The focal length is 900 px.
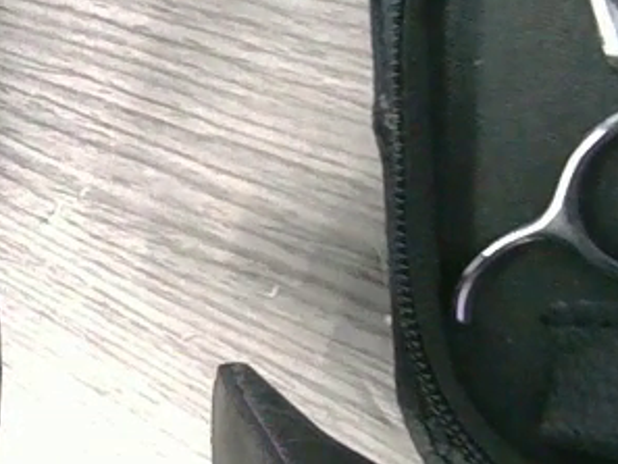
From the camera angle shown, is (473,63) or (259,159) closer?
(473,63)

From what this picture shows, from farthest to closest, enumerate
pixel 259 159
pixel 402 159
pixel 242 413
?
pixel 259 159 > pixel 402 159 > pixel 242 413

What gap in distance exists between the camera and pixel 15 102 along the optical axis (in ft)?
0.617

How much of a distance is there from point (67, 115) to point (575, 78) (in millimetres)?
100

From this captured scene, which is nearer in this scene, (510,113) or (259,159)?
(510,113)

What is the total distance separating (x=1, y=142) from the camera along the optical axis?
193 millimetres

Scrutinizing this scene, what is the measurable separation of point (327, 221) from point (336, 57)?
27mm

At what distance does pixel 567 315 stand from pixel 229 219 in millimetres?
62

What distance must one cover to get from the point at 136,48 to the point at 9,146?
4.3 cm

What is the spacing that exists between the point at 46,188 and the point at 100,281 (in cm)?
2.4

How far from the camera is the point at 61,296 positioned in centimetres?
19.2

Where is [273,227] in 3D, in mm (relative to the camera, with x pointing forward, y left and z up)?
(161, 7, 1)

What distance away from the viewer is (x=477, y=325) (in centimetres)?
13.6

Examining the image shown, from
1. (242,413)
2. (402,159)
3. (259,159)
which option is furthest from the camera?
(259,159)

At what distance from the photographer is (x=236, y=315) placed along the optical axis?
169mm

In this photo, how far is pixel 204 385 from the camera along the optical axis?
17.6 cm

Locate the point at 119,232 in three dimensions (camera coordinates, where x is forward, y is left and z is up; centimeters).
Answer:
(18.0, 3.9, 0.0)

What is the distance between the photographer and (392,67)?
13.5 cm

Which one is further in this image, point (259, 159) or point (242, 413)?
point (259, 159)

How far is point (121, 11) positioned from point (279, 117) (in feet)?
0.130

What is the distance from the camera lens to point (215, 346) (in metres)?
0.173

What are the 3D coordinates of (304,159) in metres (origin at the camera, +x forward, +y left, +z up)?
(0.156, 0.001, 0.012)

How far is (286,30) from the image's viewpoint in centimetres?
15.3
